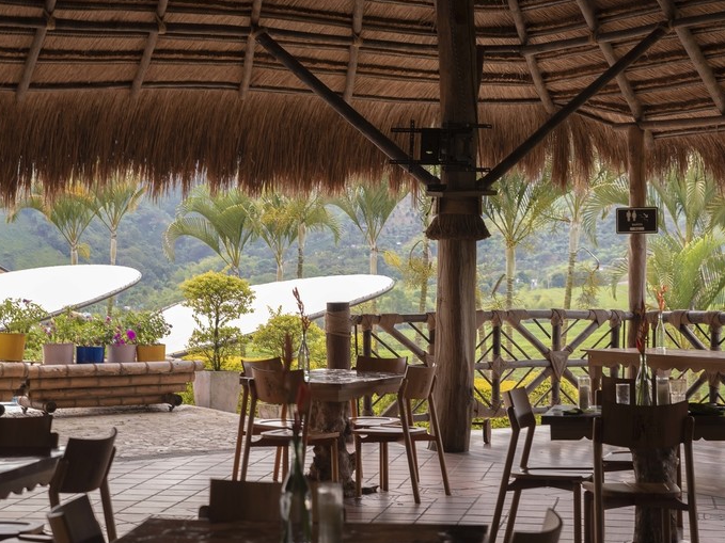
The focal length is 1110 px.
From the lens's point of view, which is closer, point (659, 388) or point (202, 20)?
point (659, 388)

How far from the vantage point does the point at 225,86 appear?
28.2 ft

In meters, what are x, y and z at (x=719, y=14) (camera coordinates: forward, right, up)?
(7.44, 2.39, 1.72)

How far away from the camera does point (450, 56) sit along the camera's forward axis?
729 cm

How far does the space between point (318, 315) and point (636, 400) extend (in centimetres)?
1011

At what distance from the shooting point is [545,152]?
9.17 m

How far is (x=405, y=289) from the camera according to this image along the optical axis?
103ft

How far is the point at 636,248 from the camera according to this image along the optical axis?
903cm

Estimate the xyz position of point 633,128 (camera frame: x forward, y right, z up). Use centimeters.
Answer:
(912, 223, 118)

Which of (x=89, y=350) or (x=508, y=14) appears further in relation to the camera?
(x=89, y=350)

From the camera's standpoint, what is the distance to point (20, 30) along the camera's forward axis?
25.1ft

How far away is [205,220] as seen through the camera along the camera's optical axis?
2511 centimetres

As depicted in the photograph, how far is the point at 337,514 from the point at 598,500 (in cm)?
198

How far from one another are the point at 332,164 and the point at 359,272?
24324 millimetres

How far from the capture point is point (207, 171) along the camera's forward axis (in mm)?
8673

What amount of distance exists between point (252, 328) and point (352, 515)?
9.54 meters

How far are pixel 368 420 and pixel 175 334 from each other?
8.19m

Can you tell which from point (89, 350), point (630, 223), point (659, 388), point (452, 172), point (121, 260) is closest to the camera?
point (659, 388)

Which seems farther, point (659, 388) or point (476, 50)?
point (476, 50)

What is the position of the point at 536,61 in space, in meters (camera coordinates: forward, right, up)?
(8.80, 1.38, 1.67)

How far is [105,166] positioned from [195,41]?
1.18 meters

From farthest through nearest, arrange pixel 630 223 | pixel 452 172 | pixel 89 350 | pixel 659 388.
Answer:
pixel 89 350 > pixel 630 223 > pixel 452 172 > pixel 659 388

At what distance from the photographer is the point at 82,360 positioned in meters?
10.3
